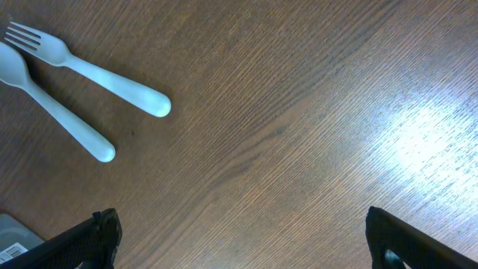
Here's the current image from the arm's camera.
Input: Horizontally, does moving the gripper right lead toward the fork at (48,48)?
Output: no
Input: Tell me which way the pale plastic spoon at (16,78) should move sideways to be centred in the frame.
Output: right
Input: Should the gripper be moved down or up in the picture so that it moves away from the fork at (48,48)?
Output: down
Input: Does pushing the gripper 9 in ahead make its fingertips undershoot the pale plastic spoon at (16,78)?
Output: no
